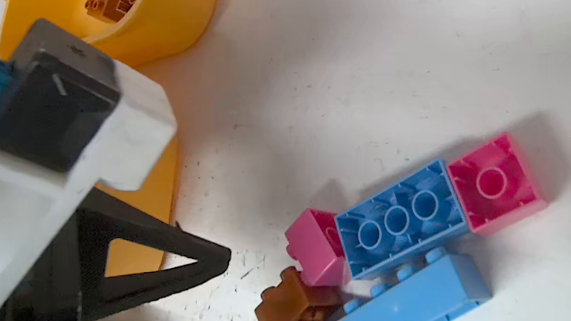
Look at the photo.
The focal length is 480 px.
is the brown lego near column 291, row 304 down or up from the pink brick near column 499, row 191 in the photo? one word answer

down

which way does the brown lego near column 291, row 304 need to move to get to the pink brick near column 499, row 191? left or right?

right

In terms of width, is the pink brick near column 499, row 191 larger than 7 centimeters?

no

